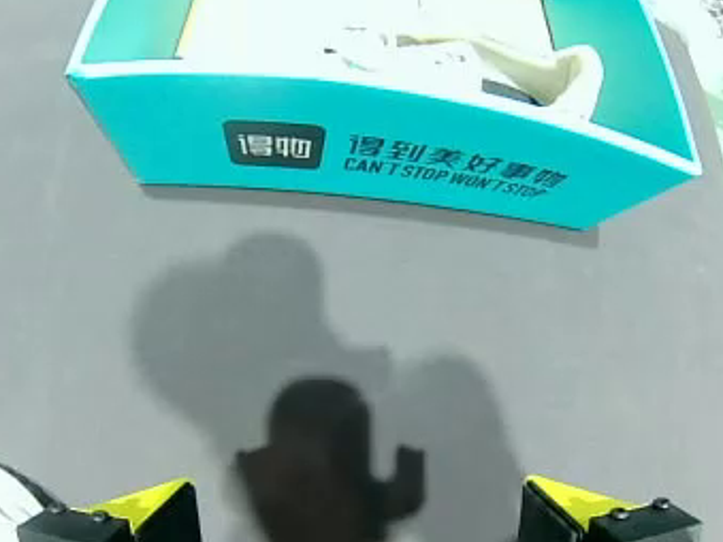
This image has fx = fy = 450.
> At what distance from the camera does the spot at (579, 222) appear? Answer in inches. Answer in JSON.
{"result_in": 13.4}
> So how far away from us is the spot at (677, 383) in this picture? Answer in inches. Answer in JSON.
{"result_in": 13.7}
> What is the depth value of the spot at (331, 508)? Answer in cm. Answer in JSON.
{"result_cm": 27.7}
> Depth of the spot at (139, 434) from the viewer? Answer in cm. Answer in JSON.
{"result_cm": 26.8}
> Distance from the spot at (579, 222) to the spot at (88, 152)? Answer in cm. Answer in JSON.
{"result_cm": 39.8}
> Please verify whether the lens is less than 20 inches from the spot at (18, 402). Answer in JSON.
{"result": true}
